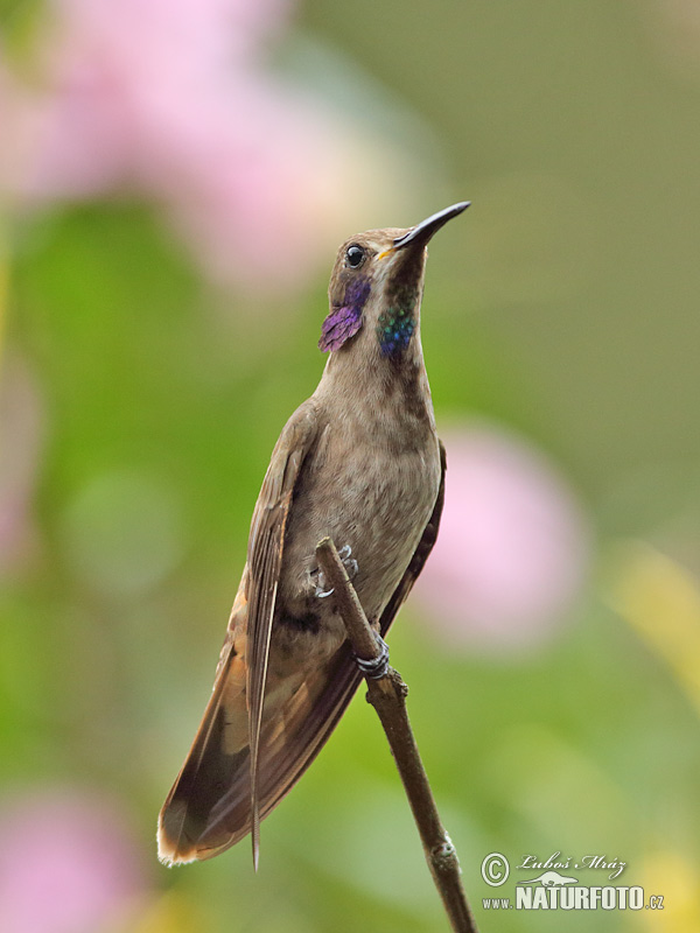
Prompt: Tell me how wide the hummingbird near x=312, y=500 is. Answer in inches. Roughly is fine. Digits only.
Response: 1

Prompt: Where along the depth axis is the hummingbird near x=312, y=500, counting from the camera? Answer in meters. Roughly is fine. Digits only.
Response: 0.30

